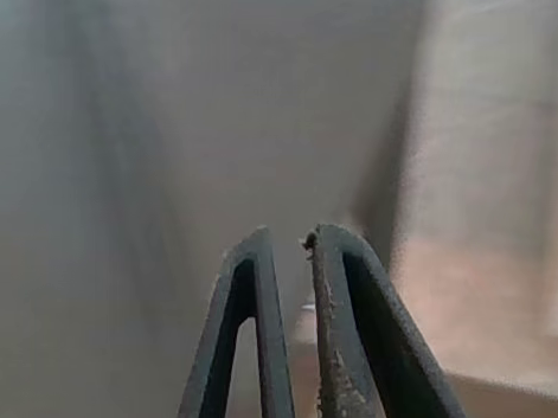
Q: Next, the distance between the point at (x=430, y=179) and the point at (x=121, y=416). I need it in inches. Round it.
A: approx 40in
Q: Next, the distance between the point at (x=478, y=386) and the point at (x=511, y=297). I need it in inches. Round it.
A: approx 6in
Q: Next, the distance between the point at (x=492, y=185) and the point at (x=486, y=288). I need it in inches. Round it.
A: approx 8in
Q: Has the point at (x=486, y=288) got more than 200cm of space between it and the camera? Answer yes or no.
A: No
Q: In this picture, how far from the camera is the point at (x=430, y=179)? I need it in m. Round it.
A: It's roughly 1.22m from the lens.
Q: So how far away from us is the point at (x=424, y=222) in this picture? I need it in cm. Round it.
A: Depth: 117cm.
